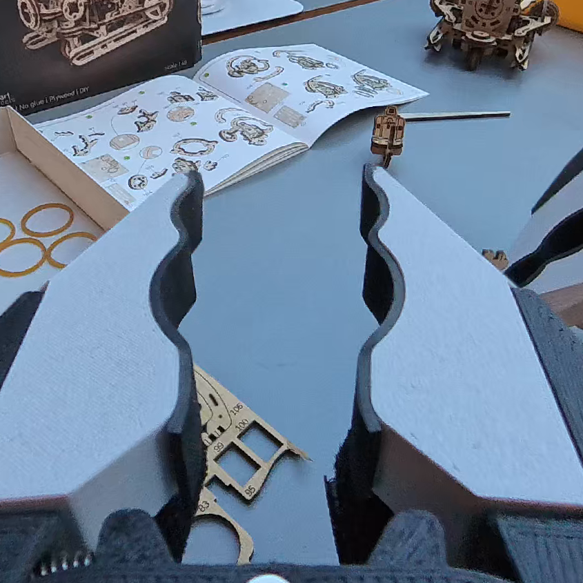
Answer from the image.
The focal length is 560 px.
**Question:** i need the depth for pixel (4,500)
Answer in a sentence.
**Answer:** The range from the camera to pixel (4,500) is 6.6 cm.

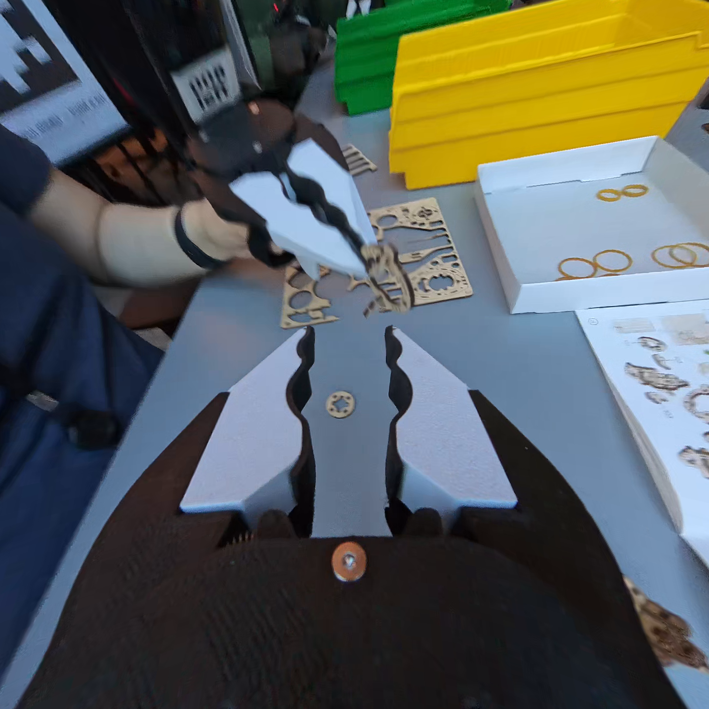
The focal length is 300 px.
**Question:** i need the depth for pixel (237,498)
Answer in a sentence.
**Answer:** The range from the camera to pixel (237,498) is 6.4 cm.

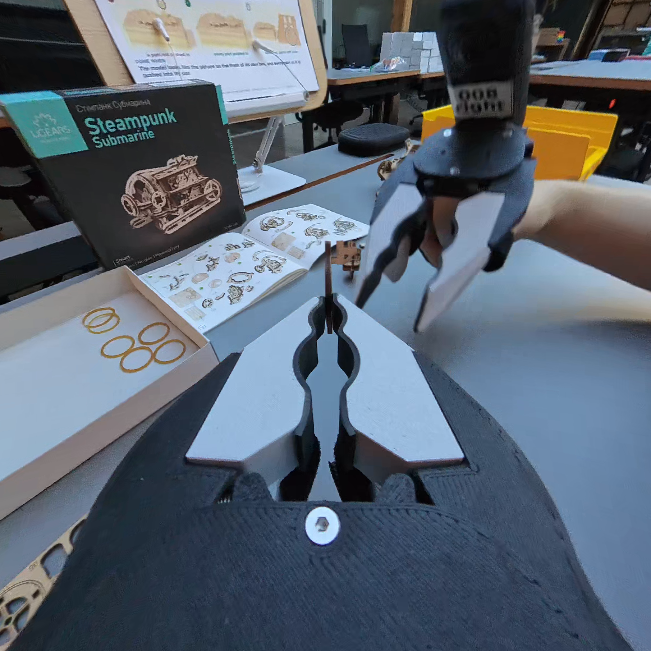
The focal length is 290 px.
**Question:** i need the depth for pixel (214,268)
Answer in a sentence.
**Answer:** The range from the camera to pixel (214,268) is 35.8 cm.

